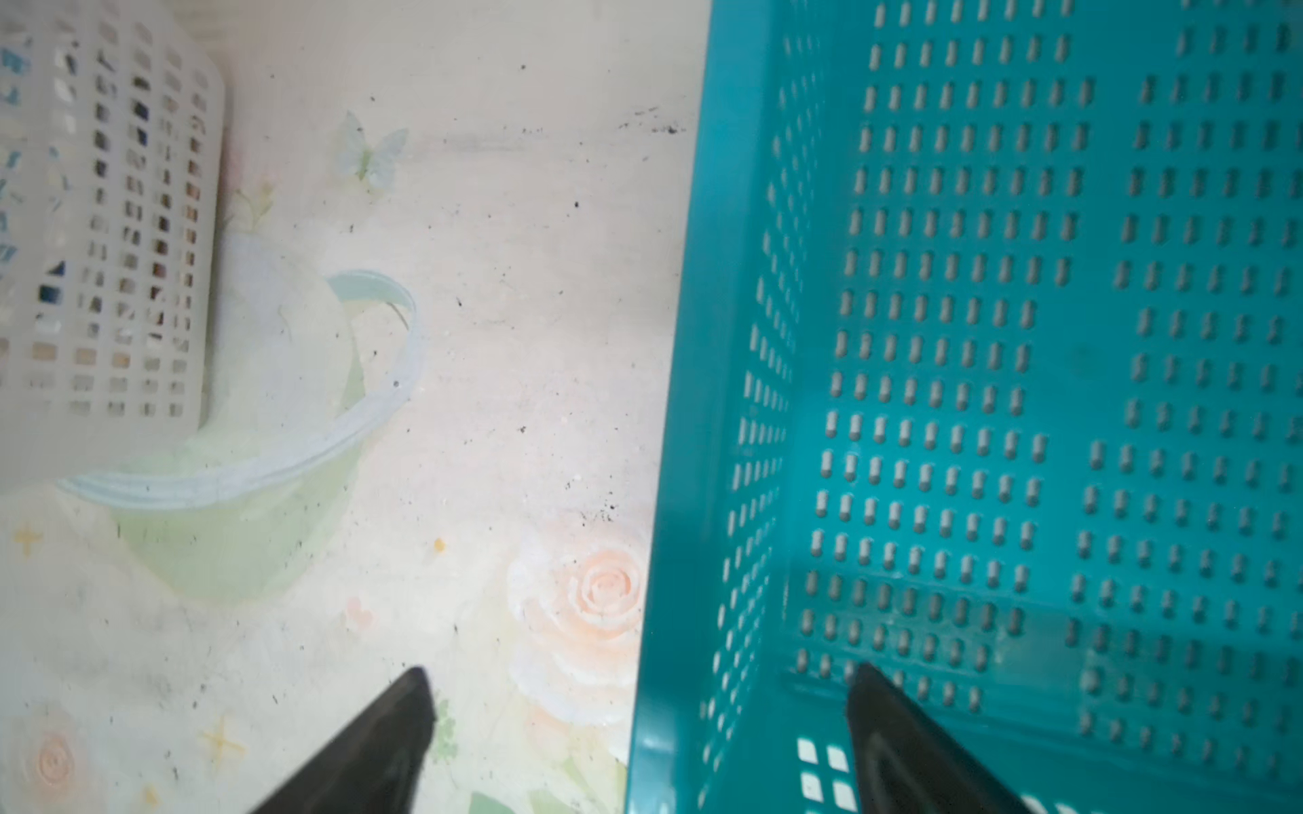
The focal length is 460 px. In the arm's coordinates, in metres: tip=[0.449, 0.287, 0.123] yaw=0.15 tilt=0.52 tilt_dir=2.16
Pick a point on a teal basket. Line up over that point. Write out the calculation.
Teal basket: at (984, 464)
Where the gripper would land: (640, 678)
Error right in the picture ≈ 0.112 m
Error up in the picture ≈ 0.038 m
Picture right, in the arm's axes = (cos(yaw), sin(yaw)) = (cos(0.15), sin(0.15)) = (0.989, 0.149)
Picture up, in the arm's axes = (-sin(yaw), cos(yaw)) = (-0.149, 0.989)
Move = error right × picture right + error up × picture up = 0.112 × (0.989, 0.149) + 0.038 × (-0.149, 0.989) = (0.105, 0.054) m
Goal = tip + move = (0.449, 0.287) + (0.105, 0.054) = (0.554, 0.341) m
Distance to move = √(0.105² + 0.054²) = 0.118 m
Lined up before the move (within 0.02 m)? 0.118 ≥ 0.02, so no
